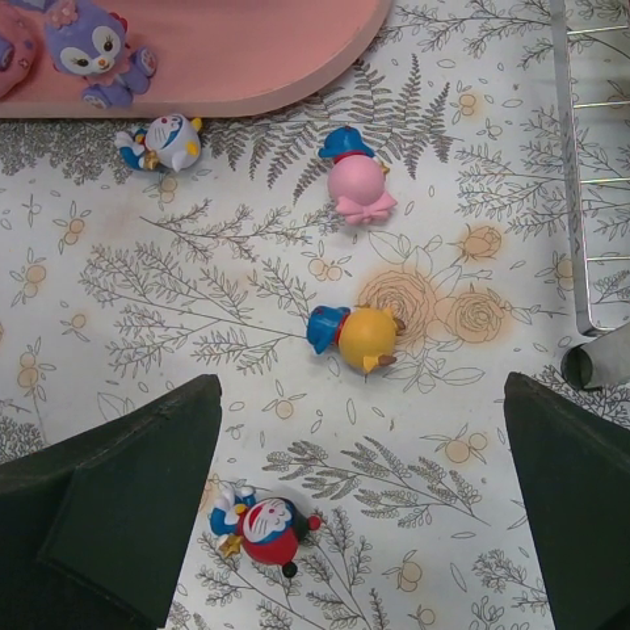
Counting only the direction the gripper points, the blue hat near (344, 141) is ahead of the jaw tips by 0.16 meters.
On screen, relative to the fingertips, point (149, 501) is lower.
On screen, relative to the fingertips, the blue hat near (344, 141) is higher.
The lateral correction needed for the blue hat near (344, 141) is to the left.
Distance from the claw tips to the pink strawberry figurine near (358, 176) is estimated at 0.14 meters.
